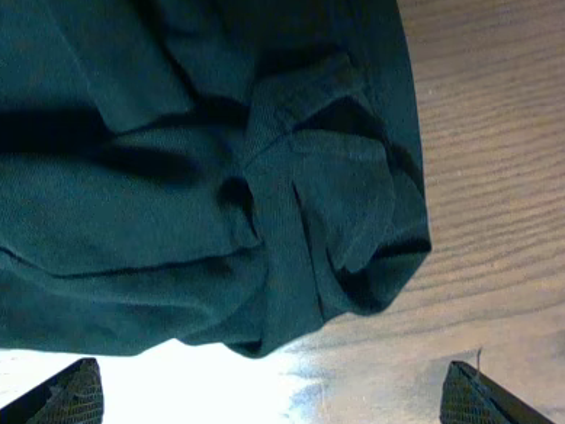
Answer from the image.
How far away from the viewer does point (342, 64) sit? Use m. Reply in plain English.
The distance from the camera to point (342, 64) is 0.184 m.
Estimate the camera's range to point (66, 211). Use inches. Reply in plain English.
Point (66, 211) appears at a camera distance of 6.3 in.
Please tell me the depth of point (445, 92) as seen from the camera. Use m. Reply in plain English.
From the lens, point (445, 92) is about 0.206 m away.
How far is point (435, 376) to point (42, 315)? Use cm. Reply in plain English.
Straight-line distance, point (435, 376) to point (42, 315): 18.9 cm.
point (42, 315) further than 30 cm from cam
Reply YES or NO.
NO
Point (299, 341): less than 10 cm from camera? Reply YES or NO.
NO
